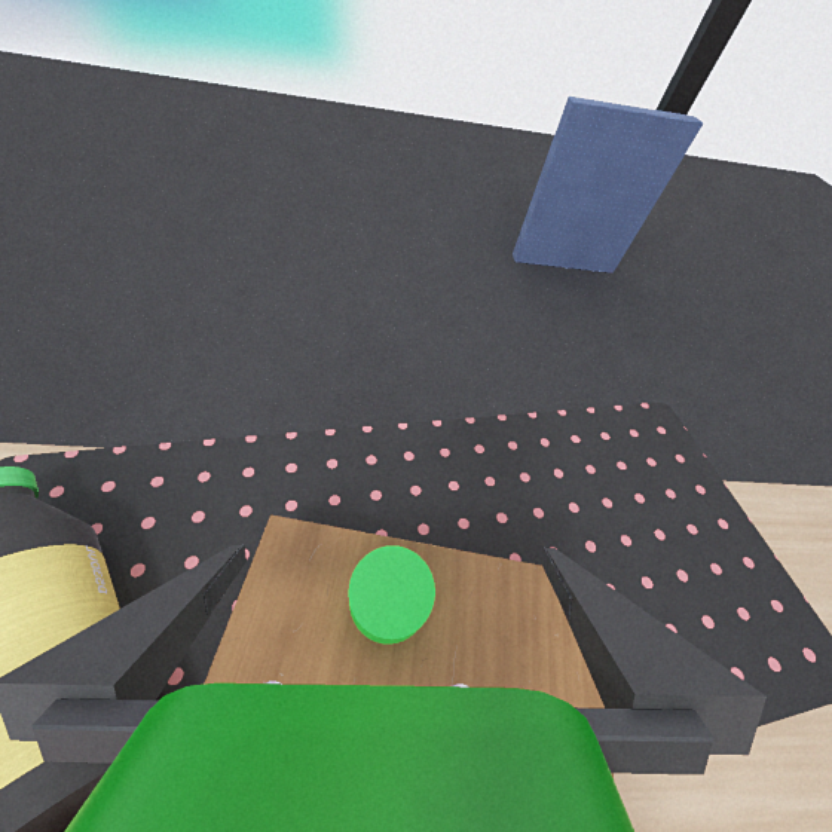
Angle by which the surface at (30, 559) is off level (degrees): 35
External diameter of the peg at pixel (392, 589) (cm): 4.3
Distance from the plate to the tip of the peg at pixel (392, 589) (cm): 2.2
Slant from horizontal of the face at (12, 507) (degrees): 44
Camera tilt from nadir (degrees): 37
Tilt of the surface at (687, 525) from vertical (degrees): 90
